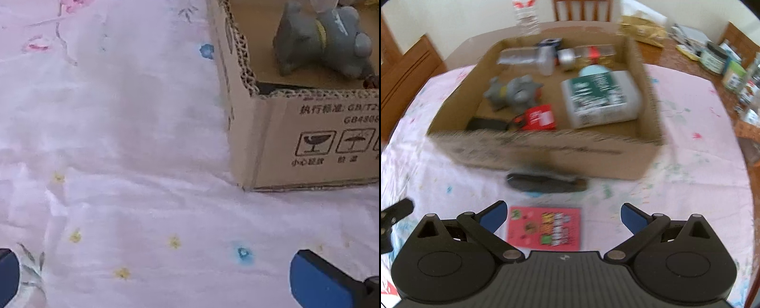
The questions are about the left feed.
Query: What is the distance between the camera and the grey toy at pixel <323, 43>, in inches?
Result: Depth: 10.8 inches.
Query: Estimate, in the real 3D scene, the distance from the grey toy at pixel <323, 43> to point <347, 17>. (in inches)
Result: Around 1.1 inches.
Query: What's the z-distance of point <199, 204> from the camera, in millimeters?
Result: 245 millimeters, roughly.
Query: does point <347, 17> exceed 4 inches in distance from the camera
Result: yes
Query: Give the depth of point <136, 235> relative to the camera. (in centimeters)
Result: That's 23.1 centimeters.
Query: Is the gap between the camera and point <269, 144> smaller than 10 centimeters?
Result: no
